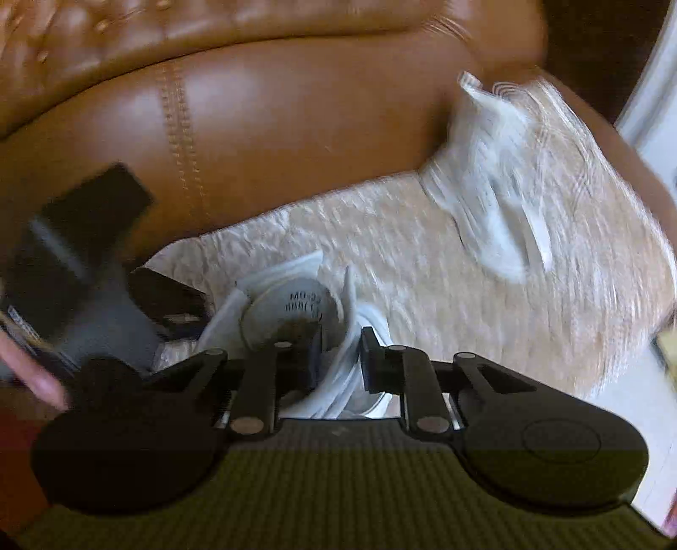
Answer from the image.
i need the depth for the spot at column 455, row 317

41.7cm.

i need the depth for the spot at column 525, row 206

39.0cm.

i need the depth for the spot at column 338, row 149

48.0cm.

